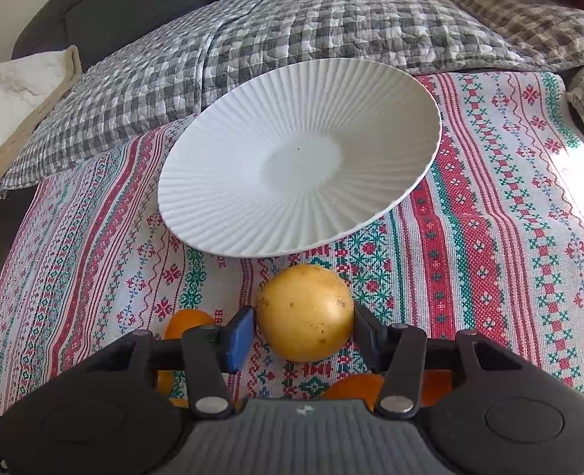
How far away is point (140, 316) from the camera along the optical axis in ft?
0.696

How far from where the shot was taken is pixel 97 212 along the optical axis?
0.304m

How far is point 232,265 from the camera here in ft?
0.681

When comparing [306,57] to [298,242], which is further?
[306,57]

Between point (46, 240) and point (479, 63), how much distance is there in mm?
542

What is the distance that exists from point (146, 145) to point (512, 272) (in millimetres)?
377

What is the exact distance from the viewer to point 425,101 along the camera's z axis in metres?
0.189

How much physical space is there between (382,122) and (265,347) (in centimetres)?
17.5

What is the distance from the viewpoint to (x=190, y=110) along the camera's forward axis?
0.343m

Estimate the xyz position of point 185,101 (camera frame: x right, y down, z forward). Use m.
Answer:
(-0.130, -0.164, 0.340)

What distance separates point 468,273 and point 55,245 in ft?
1.409

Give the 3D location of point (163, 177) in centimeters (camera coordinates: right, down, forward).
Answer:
(-10.2, -4.7, 23.1)

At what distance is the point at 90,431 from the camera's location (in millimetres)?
41

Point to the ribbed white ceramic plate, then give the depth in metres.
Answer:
[222, 190], 0.233 metres

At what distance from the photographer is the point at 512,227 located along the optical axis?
0.493 feet

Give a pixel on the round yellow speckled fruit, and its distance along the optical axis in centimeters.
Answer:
(305, 312), 12.4 centimeters

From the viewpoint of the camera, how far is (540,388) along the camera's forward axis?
0.048 m

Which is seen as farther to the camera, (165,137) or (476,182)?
(165,137)

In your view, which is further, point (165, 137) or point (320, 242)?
point (165, 137)
